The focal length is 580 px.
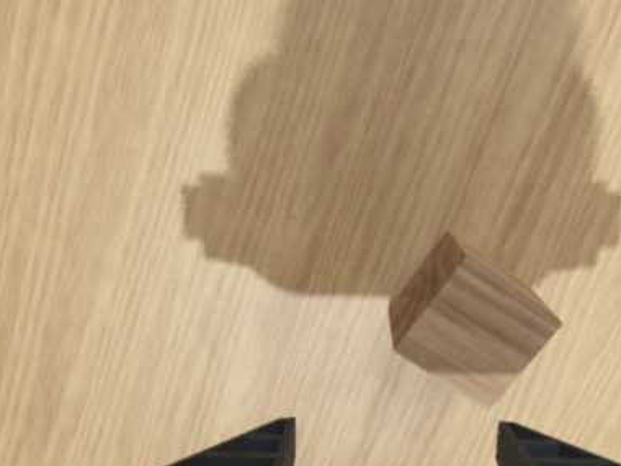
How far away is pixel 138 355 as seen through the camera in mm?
192

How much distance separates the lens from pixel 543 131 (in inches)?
6.50

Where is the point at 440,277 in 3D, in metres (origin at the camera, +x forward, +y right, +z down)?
(0.152, 0.035, 0.012)

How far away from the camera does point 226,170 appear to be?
0.175 metres

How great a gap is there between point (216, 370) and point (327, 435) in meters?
0.043

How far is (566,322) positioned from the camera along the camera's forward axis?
17.7 cm

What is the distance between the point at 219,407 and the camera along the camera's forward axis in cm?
19.4

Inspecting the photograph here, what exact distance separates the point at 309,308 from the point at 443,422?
59 millimetres

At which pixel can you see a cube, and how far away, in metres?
(469, 321), 0.147 metres

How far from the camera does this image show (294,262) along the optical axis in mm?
180

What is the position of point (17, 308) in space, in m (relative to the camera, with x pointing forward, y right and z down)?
(0.191, -0.093, 0.024)

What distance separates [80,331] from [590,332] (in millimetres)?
163

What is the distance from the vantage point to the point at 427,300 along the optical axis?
151 millimetres

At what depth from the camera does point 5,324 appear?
193 millimetres

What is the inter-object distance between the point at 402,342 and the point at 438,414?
0.173 feet
